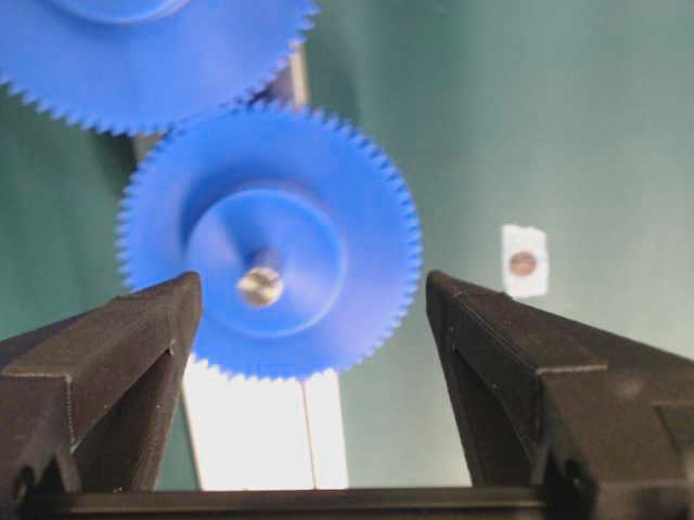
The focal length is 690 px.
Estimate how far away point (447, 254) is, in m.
0.29
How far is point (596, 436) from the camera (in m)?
0.09
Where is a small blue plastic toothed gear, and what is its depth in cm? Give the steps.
Pixel: (271, 199)
Edges: (173, 134), (378, 346)
Span in pixels = √((378 - 173)² + (346 - 134)²) = 295 px
Actual span ≈ 10.0 cm
Depth = focal length × actual span / span in pixels = 690 × 10.0 / 295 = 23.4 cm
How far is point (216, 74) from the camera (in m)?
0.21
